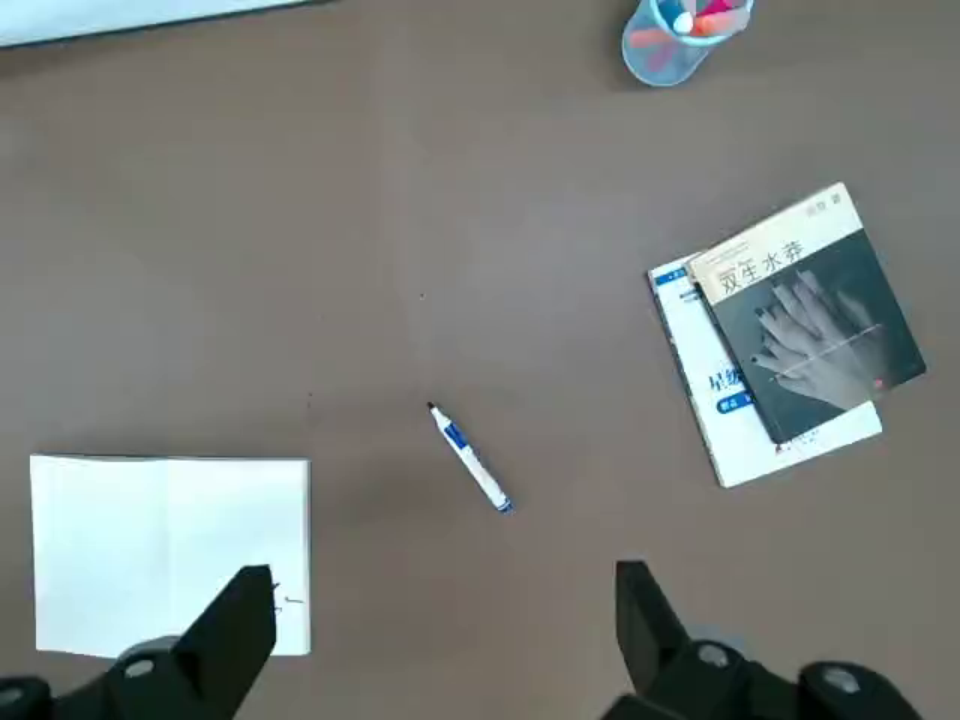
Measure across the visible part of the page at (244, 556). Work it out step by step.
True span ≈ 14.3 cm
Edge pixels: (172, 557), (308, 556)
Span in pixels = sqrt((308 - 172)^2 + (557 - 556)^2) = 136 px
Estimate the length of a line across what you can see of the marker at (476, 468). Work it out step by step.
True span ≈ 13.9 cm
Edge pixels: (430, 402), (508, 512)
Span in pixels = sqrt((508 - 430)^2 + (512 - 402)^2) = 135 px
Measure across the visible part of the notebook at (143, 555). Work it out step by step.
True span ≈ 28.9 cm
Edge pixels: (34, 556), (307, 554)
Span in pixels = sqrt((307 - 34)^2 + (556 - 554)^2) = 273 px
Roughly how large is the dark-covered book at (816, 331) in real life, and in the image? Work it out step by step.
True span ≈ 20.8 cm
Edge pixels: (763, 222), (854, 407)
Span in pixels = sqrt((854 - 763)^2 + (407 - 222)^2) = 206 px
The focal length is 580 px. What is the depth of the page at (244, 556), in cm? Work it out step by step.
Depth = focal length * true span / span in pixels = 580 * 14.3 / 136 = 61.0 cm
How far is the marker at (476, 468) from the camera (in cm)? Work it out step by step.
Depth = focal length * true span / span in pixels = 580 * 13.9 / 135 = 59.7 cm
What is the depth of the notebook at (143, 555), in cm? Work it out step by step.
Depth = focal length * true span / span in pixels = 580 * 28.9 / 273 = 61.4 cm
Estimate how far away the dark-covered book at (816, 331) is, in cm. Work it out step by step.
Depth = focal length * true span / span in pixels = 580 * 20.8 / 206 = 58.6 cm
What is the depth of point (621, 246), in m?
0.594
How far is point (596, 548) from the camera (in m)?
0.613
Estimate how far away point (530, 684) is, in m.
0.621
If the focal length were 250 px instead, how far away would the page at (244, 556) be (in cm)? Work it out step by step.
Depth = focal length * true span / span in pixels = 250 * 14.3 / 136 = 26.3 cm
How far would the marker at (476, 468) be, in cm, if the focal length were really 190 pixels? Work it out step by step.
Depth = focal length * true span / span in pixels = 190 * 13.9 / 135 = 19.6 cm
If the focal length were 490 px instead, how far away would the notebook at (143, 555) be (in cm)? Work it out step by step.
Depth = focal length * true span / span in pixels = 490 * 28.9 / 273 = 51.9 cm
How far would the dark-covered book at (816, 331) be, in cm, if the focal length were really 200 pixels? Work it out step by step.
Depth = focal length * true span / span in pixels = 200 * 20.8 / 206 = 20.2 cm
